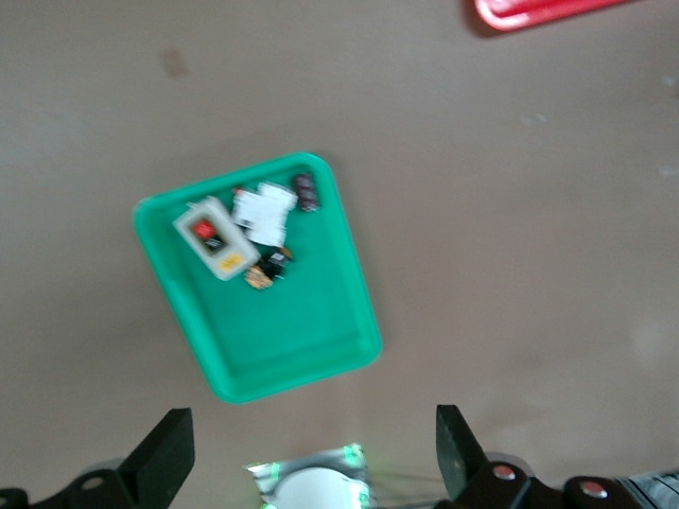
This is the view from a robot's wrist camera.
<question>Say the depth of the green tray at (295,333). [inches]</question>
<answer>24.9 in</answer>
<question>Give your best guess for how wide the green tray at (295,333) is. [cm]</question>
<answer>26.6 cm</answer>
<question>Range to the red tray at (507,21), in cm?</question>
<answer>51.4 cm</answer>
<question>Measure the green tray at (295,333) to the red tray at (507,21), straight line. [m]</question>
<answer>0.514 m</answer>
